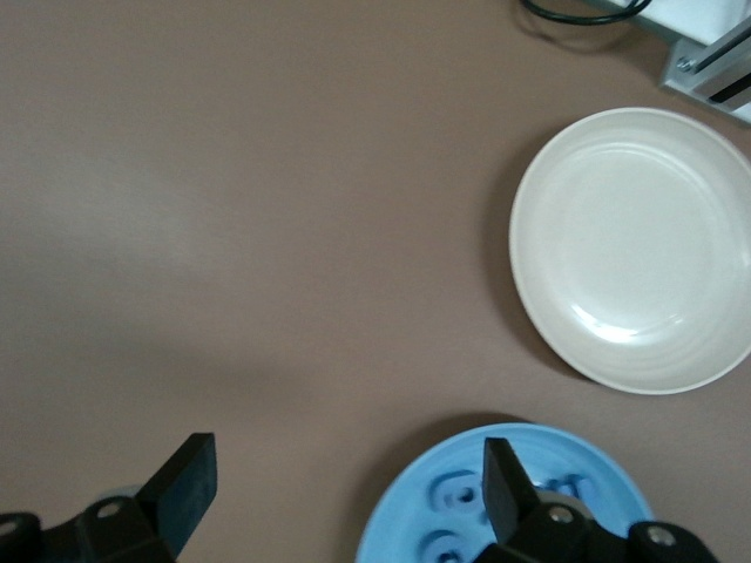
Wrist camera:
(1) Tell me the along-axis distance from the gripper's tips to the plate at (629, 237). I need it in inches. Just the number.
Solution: 6.8
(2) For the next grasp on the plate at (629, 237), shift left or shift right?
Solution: right
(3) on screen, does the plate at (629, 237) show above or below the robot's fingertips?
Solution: above
